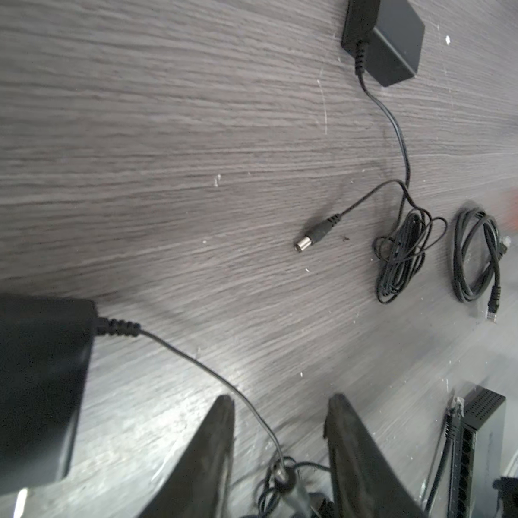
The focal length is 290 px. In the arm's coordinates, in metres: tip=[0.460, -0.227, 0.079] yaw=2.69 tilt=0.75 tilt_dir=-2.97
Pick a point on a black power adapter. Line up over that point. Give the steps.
Black power adapter: pixel (2, 394)
Spot straight below the gripper: (200, 352)
Offset right in the picture ≈ -0.069 m
Offset up in the picture ≈ 0.013 m (as if seen from straight overhead; perspective puts the point's pixel below the landing spot)
Picture right, in the arm's axes = (cos(yaw), sin(yaw)) = (cos(2.69), sin(2.69)) = (-0.900, 0.436)
Picture up, in the arm's axes = (-sin(yaw), cos(yaw)) = (-0.436, -0.900)
Move = offset right × picture right + offset up × picture up = -0.069 × (-0.900, 0.436) + 0.013 × (-0.436, -0.900) = (0.056, -0.042) m
New position = tip + move = (0.460, -0.227) + (0.056, -0.042) = (0.516, -0.269) m
Length of the move = √(0.056² + (-0.042)²) = 0.070 m
Lined up before the move (within 0.02 m)? 0.070 ≥ 0.02, so no
